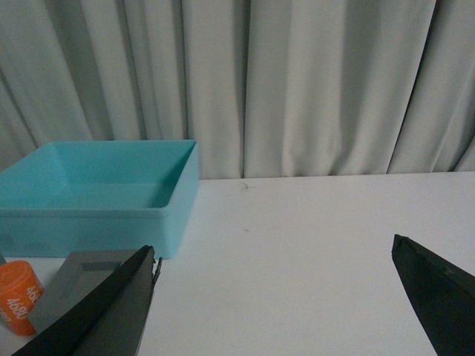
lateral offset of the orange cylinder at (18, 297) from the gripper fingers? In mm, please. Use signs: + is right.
-251
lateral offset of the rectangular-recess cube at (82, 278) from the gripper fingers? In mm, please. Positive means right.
-190
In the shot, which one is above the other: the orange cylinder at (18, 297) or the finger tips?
the finger tips
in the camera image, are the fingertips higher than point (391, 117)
no
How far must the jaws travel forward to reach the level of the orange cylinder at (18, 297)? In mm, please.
140
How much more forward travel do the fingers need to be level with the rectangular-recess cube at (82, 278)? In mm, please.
163
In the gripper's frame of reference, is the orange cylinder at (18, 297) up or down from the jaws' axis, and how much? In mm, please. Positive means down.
205
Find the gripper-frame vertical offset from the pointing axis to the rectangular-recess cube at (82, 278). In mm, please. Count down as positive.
200
